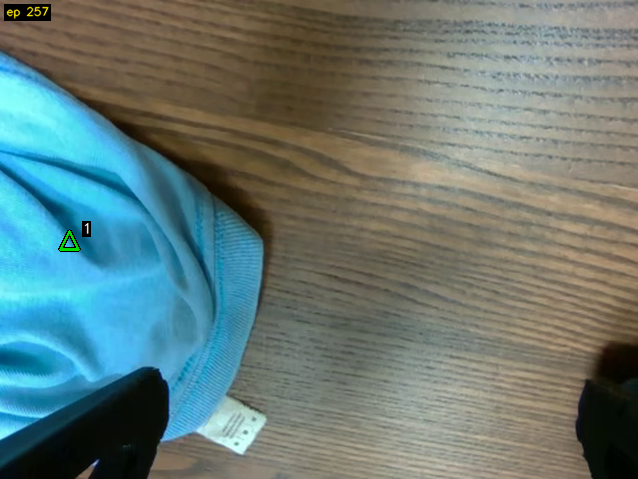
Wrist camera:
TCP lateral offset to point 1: 0.112 m to the left
